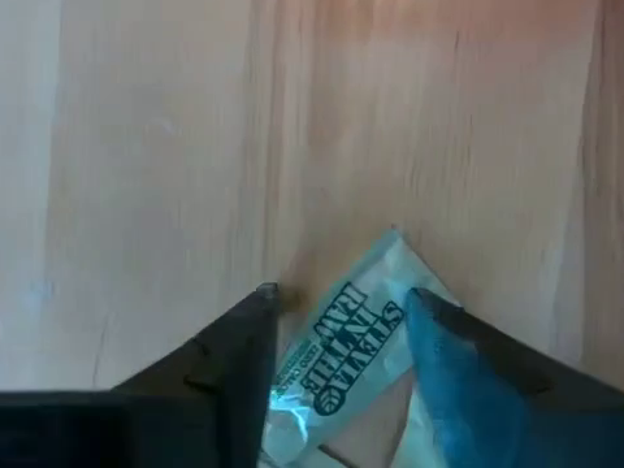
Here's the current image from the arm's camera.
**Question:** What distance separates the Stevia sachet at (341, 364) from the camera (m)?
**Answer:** 0.098 m.

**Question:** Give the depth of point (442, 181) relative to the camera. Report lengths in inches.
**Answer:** 3.8 in.

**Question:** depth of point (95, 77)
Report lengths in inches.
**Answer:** 3.6 in.

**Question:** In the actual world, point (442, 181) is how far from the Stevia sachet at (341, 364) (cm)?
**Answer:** 4.8 cm.

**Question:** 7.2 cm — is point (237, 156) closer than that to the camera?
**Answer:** No.

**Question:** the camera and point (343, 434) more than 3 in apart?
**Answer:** Yes.

